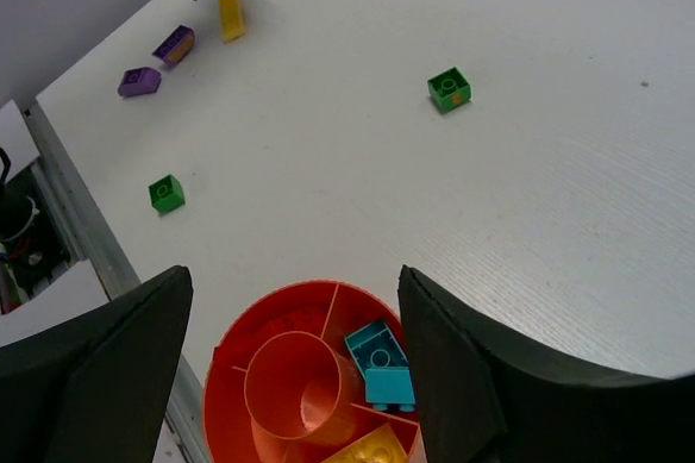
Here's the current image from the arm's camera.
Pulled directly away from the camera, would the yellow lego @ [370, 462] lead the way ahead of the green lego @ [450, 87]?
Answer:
No
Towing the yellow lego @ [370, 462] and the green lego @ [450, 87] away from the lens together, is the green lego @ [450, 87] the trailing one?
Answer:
No
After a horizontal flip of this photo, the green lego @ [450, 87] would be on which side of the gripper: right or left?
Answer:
Left
